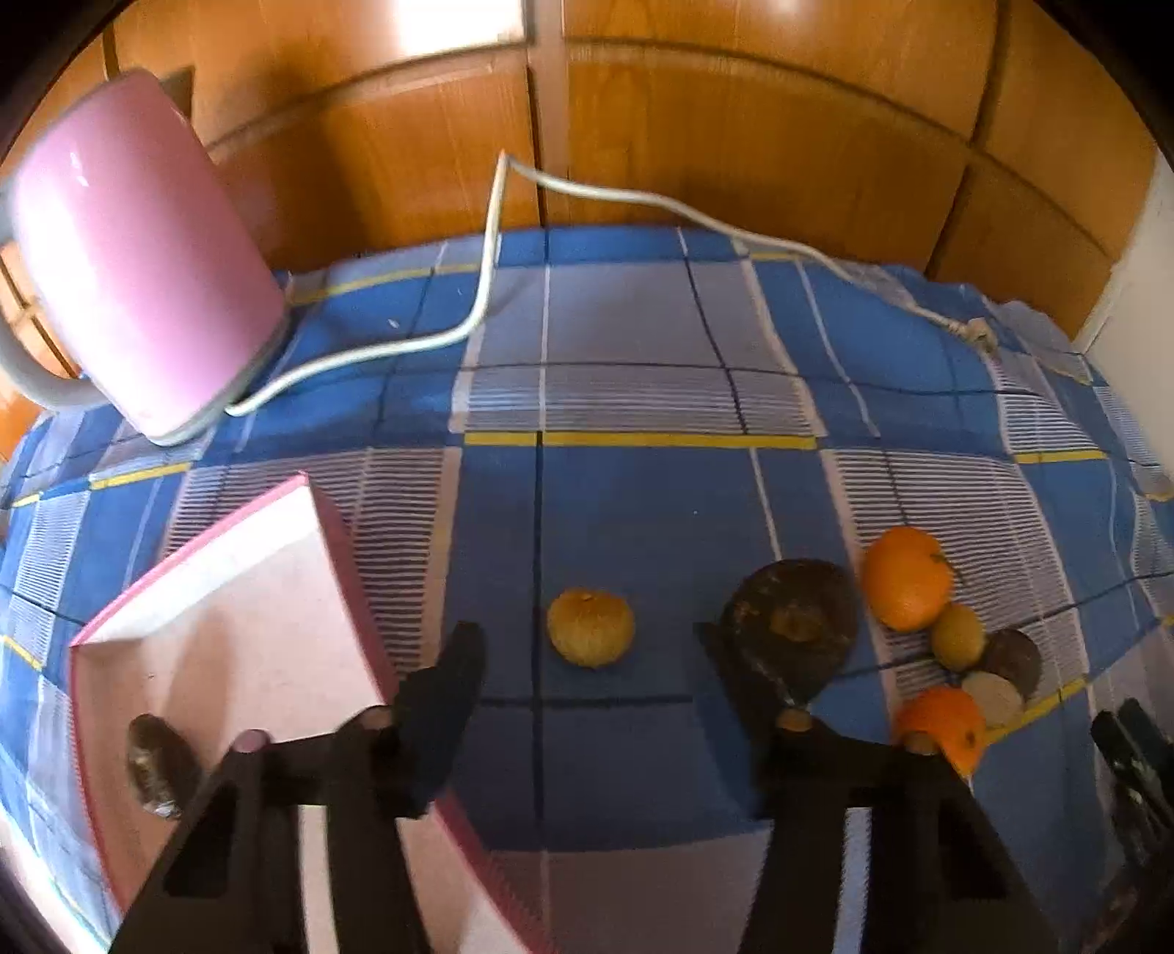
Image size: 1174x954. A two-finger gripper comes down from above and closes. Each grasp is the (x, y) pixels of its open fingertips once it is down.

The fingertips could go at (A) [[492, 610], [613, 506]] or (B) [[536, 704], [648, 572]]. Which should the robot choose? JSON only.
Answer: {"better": "B", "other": "misses"}

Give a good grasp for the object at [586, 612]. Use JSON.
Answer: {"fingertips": [[517, 625], [660, 641]]}

